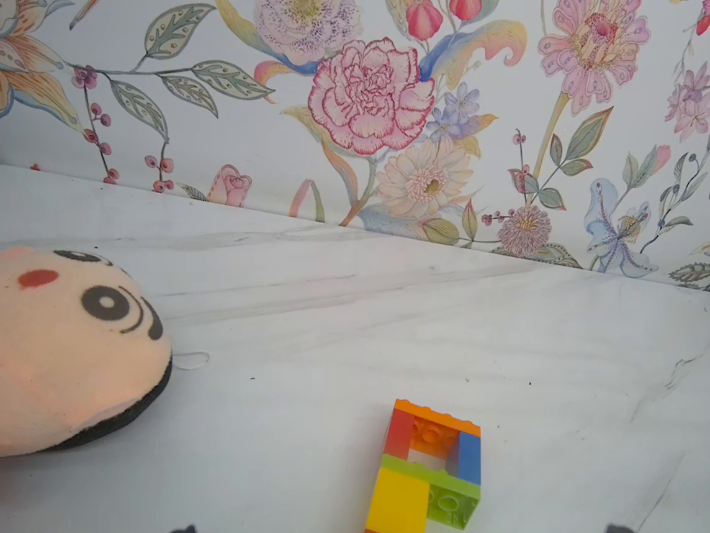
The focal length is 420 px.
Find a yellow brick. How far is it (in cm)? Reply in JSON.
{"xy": [396, 519], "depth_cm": 22.3}
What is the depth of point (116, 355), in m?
0.210
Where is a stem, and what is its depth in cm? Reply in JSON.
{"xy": [562, 102], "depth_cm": 58.7}
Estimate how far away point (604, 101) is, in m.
0.597
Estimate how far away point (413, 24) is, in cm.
50.1
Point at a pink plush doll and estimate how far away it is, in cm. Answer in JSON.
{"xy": [32, 361], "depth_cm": 19.3}
